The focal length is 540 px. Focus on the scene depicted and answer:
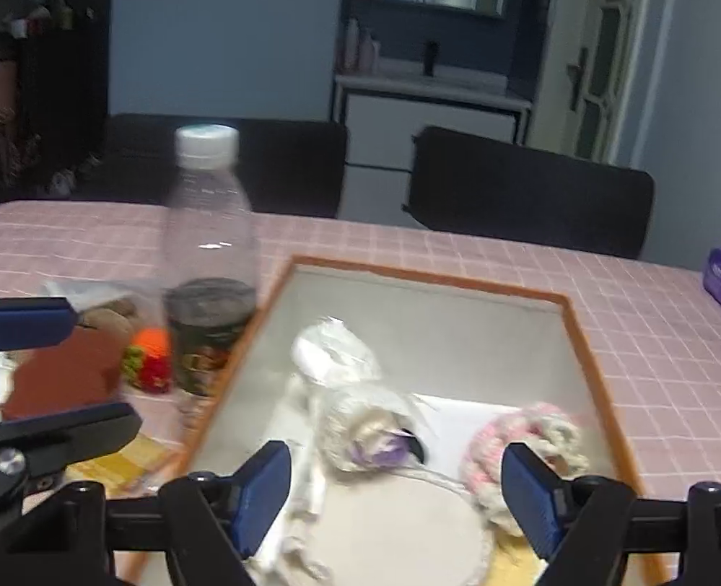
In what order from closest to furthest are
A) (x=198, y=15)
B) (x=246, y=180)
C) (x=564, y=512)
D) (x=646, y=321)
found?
(x=564, y=512), (x=646, y=321), (x=246, y=180), (x=198, y=15)

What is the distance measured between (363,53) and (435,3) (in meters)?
0.430

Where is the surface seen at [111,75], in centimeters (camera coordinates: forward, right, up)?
(194.7, -104.0, 90.6)

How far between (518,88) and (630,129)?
47.58 inches

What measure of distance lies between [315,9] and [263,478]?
80.08 inches

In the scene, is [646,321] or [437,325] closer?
[437,325]

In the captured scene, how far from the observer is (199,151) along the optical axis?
0.279 meters

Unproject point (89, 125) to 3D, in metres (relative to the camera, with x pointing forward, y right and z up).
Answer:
(3.196, -1.828, 1.138)

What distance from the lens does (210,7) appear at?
1.812 meters

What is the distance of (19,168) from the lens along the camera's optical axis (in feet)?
8.525

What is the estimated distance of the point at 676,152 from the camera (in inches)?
39.70

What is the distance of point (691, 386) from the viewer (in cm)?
50.2

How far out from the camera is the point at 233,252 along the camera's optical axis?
305 millimetres

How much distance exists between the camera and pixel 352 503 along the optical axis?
1.103 ft

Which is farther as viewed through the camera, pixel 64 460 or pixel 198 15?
pixel 198 15

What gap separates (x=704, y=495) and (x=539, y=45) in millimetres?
2273

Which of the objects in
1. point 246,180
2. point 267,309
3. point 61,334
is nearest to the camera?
point 61,334

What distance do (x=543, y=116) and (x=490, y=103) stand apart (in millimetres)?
222

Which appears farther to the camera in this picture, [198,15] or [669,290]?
[198,15]

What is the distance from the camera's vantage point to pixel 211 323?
314mm

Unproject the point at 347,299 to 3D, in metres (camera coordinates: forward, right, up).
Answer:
(0.421, -0.010, -0.005)

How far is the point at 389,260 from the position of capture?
691 mm

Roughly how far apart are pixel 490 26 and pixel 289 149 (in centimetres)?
199.3
